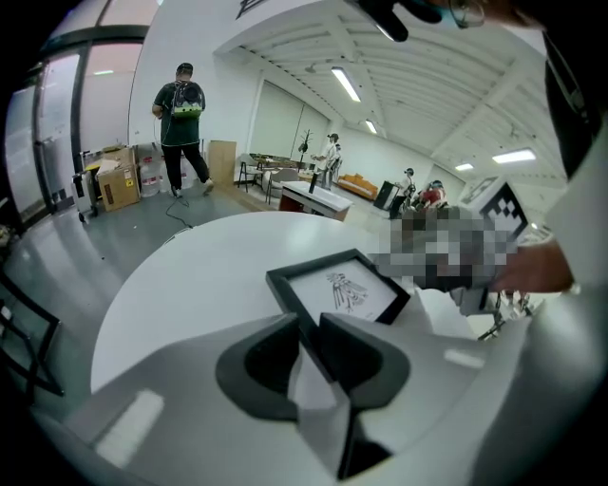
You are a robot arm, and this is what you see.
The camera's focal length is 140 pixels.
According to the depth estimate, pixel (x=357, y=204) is 4.66 m from the camera.
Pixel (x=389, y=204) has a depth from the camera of 5.07 m.
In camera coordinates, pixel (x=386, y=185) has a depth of 4.79 m.
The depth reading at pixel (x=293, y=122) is 3.58 m.
